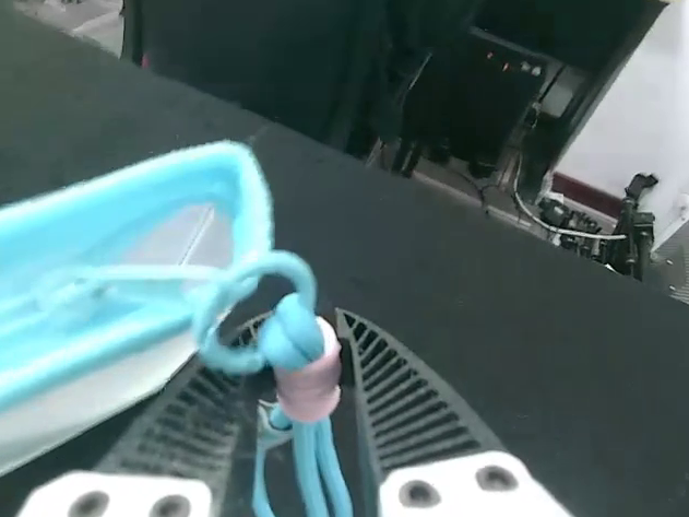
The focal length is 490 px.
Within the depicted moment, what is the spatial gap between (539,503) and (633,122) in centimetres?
151.5

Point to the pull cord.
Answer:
[309,391]

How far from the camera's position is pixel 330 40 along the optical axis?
0.62 meters

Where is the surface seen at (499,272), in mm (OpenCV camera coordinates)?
(116, 11, 366)

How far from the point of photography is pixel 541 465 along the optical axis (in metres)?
0.28

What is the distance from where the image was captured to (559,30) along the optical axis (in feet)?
3.95

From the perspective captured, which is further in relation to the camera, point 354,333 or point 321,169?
point 321,169

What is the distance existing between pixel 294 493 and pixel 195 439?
0.17 metres

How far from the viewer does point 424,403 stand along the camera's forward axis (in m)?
0.10

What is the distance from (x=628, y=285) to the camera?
0.38 meters

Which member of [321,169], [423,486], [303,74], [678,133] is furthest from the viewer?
[678,133]

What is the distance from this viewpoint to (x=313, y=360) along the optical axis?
0.369 feet

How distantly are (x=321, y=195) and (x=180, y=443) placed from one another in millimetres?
307

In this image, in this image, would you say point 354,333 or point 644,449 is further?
point 644,449

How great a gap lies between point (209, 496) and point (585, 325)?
0.34m

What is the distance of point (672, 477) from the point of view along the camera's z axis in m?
0.28

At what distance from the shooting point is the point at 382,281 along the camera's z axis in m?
0.34

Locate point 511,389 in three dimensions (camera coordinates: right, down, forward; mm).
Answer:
(103, 81, 303)
